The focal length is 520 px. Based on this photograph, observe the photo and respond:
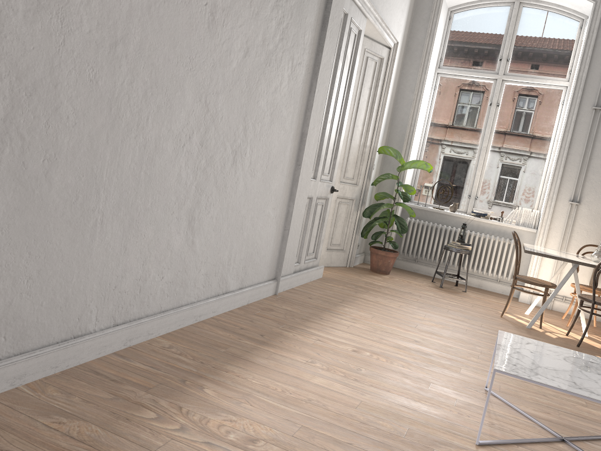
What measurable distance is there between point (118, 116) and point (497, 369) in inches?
85.8

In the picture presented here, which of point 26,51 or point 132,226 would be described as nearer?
point 26,51

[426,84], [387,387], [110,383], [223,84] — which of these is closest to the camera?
[110,383]

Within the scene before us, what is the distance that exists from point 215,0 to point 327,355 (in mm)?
2270

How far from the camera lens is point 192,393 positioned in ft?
8.22

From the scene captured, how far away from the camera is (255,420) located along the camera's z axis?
2364 millimetres

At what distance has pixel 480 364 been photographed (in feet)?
12.5

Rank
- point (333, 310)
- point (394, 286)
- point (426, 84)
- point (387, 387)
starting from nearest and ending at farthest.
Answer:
point (387, 387)
point (333, 310)
point (394, 286)
point (426, 84)

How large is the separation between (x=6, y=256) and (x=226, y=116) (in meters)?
1.68

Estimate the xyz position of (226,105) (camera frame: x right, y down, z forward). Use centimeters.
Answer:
(-48, -80, 334)

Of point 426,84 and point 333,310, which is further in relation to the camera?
point 426,84

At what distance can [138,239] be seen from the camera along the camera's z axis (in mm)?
2828

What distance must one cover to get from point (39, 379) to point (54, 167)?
3.17 ft

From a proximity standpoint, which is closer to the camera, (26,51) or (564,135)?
(26,51)

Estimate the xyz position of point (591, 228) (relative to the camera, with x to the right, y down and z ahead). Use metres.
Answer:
(3.56, -0.02, 6.35)

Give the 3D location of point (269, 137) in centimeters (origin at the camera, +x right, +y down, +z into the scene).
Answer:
(-24, -71, 399)

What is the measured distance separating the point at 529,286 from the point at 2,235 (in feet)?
20.3

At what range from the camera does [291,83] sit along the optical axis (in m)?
4.13

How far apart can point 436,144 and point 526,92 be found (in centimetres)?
134

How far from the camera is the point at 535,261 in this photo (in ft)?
21.6

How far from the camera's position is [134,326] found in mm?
2916

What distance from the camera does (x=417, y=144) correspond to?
291 inches

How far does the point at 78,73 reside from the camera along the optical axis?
223 centimetres
